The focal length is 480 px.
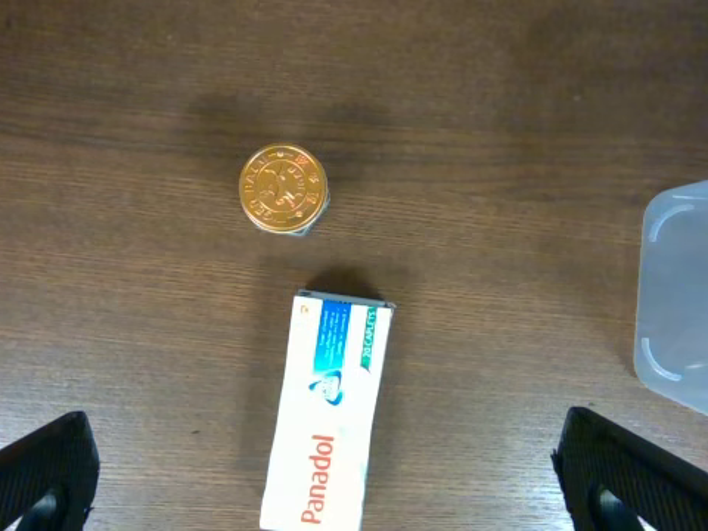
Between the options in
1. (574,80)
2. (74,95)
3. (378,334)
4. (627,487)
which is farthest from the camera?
(574,80)

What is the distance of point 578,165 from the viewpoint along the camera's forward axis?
0.28 m

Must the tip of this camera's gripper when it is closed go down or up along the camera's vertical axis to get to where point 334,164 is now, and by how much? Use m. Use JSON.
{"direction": "up", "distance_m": 0.090}

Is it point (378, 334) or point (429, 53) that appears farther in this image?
point (429, 53)

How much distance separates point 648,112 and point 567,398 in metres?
0.17

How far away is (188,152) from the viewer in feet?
0.85

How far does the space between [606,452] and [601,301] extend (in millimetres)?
218

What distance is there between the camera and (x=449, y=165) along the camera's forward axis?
269mm

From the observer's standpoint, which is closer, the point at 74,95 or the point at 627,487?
the point at 627,487

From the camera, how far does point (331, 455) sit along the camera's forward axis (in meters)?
0.23

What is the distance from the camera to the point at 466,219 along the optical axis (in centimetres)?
27.0

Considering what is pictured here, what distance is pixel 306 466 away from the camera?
9.05 inches

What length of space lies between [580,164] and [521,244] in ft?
0.18

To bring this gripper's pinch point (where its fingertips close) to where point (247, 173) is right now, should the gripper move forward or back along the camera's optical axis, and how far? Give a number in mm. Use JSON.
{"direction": "forward", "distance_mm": 117}

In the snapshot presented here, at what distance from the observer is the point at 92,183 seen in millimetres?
255

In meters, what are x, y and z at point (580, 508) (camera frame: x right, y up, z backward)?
(0.042, -0.045, -0.089)

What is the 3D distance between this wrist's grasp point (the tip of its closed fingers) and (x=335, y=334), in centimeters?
13.5

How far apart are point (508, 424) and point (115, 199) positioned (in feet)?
0.82

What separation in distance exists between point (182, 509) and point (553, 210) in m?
0.27

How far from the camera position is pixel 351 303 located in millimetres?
231

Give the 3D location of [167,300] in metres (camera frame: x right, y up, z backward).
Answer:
(-0.102, -0.019, -0.258)

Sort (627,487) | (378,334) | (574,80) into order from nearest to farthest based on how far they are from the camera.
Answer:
1. (627,487)
2. (378,334)
3. (574,80)

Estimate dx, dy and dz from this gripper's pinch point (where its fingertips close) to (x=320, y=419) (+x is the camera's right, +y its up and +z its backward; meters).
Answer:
(-0.011, -0.040, -0.135)

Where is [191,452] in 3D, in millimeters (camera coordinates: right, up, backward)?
(-90, -103, -259)

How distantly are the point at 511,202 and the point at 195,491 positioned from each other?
0.781 feet

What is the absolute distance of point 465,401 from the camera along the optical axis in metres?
0.27
